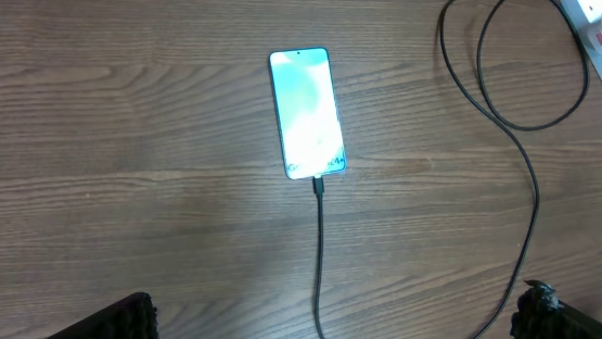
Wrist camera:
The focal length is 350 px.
[INFO] the phone size along longest axis: 156mm.
[INFO] the phone_width: 75mm.
